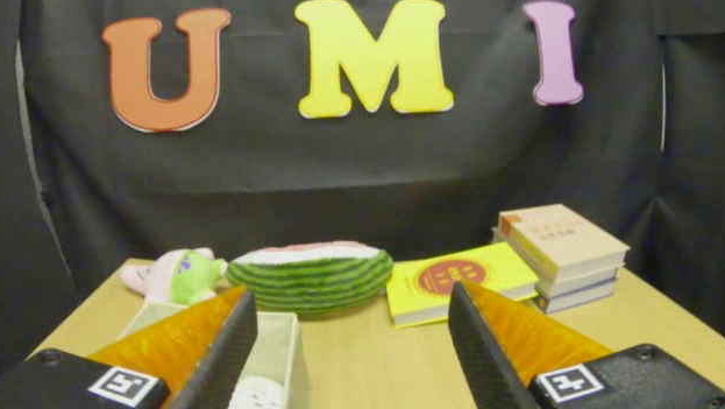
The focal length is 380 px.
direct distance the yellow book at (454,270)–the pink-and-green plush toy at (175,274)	520 millimetres
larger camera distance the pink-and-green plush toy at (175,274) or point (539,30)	Point (539,30)
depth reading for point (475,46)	825 millimetres
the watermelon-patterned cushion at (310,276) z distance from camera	610 millimetres
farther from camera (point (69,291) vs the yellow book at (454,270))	Point (69,291)
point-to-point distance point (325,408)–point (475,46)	924 millimetres
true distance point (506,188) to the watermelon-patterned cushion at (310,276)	596 millimetres
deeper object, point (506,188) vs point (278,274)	Point (506,188)
